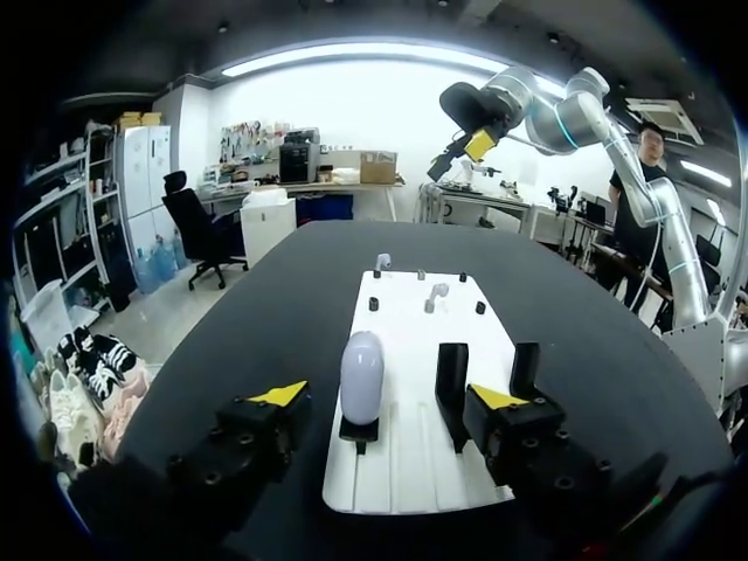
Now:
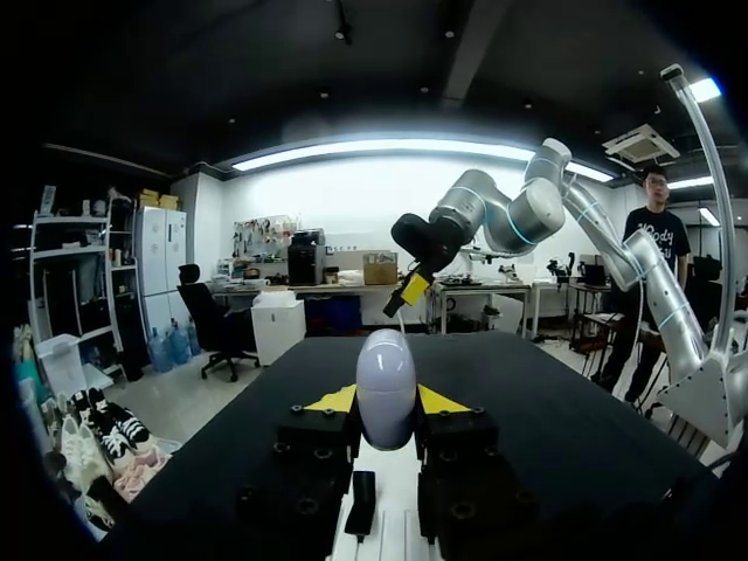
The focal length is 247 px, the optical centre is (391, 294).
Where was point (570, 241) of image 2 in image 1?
[572, 177]
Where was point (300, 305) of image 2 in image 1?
[292, 203]
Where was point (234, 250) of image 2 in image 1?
[221, 156]
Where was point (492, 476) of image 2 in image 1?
on the gripper
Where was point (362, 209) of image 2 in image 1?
[361, 110]
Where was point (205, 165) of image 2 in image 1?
[190, 76]
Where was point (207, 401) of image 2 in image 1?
[194, 314]
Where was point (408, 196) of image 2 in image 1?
[412, 101]
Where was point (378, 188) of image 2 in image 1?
[380, 90]
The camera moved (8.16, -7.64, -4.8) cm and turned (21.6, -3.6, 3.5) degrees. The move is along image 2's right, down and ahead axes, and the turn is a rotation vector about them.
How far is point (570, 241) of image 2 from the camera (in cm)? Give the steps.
Same point in image 1: (572, 177)
Lens distortion: too large to triangulate
Depth by eye ≈ 295.2 cm
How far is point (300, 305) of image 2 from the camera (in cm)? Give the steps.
Same point in image 1: (292, 203)
Lens distortion: too large to triangulate
Depth by eye ≈ 230.3 cm
